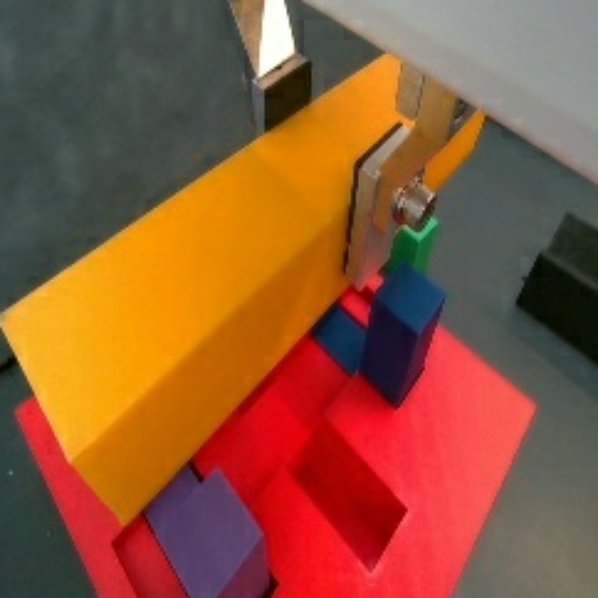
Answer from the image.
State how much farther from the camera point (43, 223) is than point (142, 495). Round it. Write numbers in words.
Twenty-three centimetres.
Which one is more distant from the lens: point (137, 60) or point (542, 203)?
Point (542, 203).
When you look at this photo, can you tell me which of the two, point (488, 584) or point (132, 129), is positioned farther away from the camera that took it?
Point (132, 129).
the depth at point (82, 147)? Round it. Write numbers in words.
Thirty-four centimetres.
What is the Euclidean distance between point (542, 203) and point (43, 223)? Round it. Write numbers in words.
Fifty-one centimetres.
